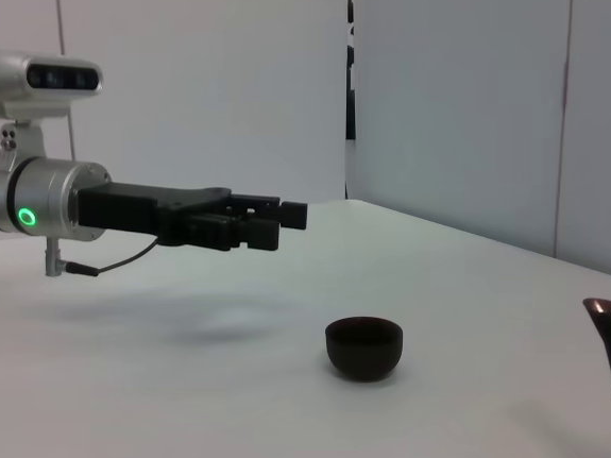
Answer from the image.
Prompt: In three-dimensional space, how far apart are pixel x=23, y=239 and the green light located at x=27, y=217? In millimeters, please. Format: JSON
Response: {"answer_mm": 367}

Prompt: distance from camera to pixel x=197, y=305? In millimeters, please. Format: JSON
Response: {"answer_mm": 555}

Prompt: Which is nearer to us in this shot, pixel x=89, y=390 or pixel x=548, y=317? Format: JSON
Response: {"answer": "pixel x=89, y=390"}

Prompt: How far does pixel x=23, y=239 lie from the point of view of this shot? In millimeters, please. Format: JSON
Response: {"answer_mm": 782}

Prompt: Quick one: pixel x=61, y=1 nearer the lens than the green light located at x=27, y=217? Format: JSON
Response: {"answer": false}

Prompt: From where this photo was taken, how far away is pixel x=125, y=259? In millimeters, please. Format: JSON
Response: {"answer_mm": 695}

Prompt: Distance of pixel x=557, y=334 from the lens? In millimeters, please. Format: JSON
Response: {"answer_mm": 493}

